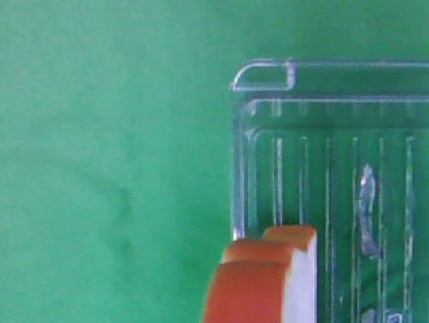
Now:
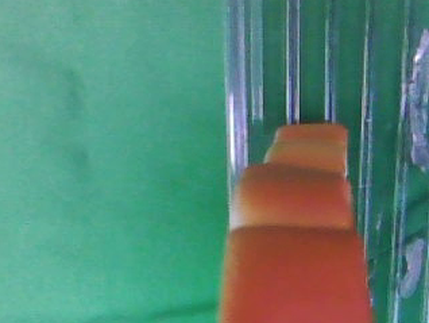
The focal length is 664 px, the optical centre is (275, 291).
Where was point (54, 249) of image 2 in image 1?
[101, 314]
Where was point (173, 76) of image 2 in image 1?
[194, 192]
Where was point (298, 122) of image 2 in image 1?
[281, 224]
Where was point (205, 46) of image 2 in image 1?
[217, 173]
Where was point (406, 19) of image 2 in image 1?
[354, 157]
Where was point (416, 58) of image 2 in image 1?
[361, 183]
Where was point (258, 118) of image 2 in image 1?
[253, 221]
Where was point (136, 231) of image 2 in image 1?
[163, 302]
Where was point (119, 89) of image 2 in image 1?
[156, 201]
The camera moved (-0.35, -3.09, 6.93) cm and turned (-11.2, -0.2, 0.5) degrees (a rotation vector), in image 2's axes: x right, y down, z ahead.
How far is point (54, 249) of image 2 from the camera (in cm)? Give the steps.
Match in image 1: (101, 314)
Lens distortion: small
Corrected for the turn = (101, 314) rotated by (11.2, 0.2, -0.5) degrees = (101, 185)
Parallax in y = 185 − 249 = -64 px
Pixels from centre = 185 − 291 = -106 px
Depth = (focal length × move down − pixels from centre × move ahead) / parallax = (664 × (-3.09) − (-106) × 6.93) / (-64) = (-2051.76 − (-734.58)) / (-64) = -1317.18 / (-64) = 20.6 cm
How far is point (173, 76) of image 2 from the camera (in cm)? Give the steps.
Match in image 1: (194, 192)
Lens distortion: small
Corrected for the turn = (194, 192) rotated by (11.2, 0.2, -0.5) degrees = (191, 54)
Parallax in y = 54 − 76 = -22 px
Pixels from centre = 54 − 291 = -237 px
Depth = (focal length × move down − pixels from centre × move ahead) / parallax = (664 × (-3.09) − (-237) × 6.93) / (-22) = (-2051.76 − (-1642.41)) / (-22) = -409.35 / (-22) = 18.6 cm
